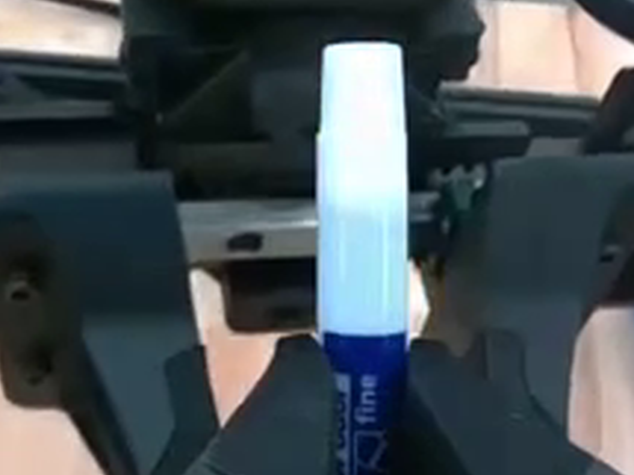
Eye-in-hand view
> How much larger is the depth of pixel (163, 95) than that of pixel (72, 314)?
1.0 inches
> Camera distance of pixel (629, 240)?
6.2 inches
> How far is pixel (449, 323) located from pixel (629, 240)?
1.2 inches
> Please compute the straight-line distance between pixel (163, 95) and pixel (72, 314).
1.7 inches
